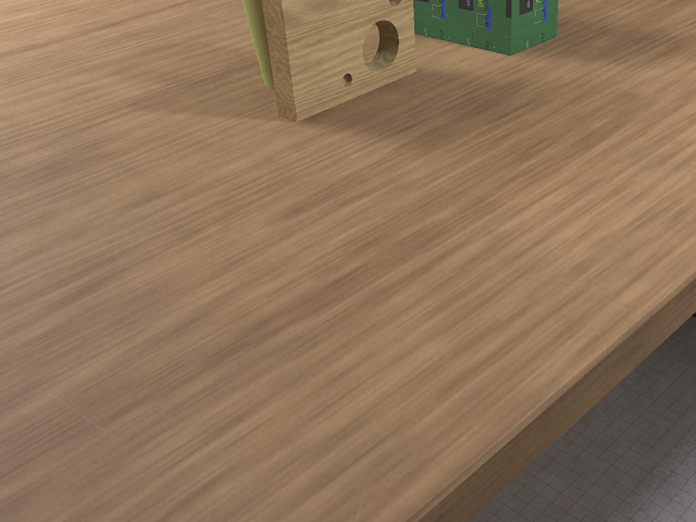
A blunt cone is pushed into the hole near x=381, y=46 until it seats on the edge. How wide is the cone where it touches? 0.04 m
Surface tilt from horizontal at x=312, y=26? 90 deg
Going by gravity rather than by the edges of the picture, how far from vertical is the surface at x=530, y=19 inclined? 0 deg
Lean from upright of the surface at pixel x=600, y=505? 90 deg
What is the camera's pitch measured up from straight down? 58 deg
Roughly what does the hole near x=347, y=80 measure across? 0.01 m
